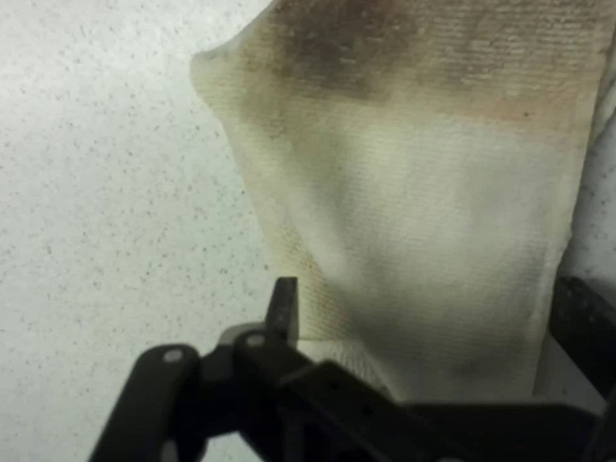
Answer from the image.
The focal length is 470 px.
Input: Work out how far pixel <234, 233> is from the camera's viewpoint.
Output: 8.2 in
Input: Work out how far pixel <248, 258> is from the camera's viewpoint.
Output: 8.2 in
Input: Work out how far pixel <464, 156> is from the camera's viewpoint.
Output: 5.8 in
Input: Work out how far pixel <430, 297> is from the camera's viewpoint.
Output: 6.3 in
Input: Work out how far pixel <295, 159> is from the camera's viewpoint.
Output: 6.4 in
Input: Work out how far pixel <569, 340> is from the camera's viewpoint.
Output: 5.6 in
